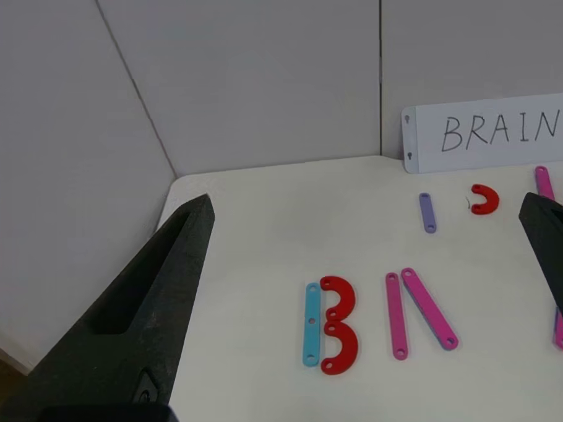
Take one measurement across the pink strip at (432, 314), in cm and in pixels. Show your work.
Actual span ≈ 12.4 cm
Endpoints: (403, 269), (454, 348)
Span in pixels = √((454 - 403)² + (348 - 269)²) = 94 px
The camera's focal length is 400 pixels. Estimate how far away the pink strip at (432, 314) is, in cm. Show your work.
Distance = focal length · actual span / span in pixels = 400 · 12.4 / 94 = 52.8 cm
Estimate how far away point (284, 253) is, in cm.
60.5
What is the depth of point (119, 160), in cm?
59.0
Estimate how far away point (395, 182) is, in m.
0.689
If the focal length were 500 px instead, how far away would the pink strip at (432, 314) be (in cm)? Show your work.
Distance = focal length · actual span / span in pixels = 500 · 12.4 / 94 = 66.0 cm
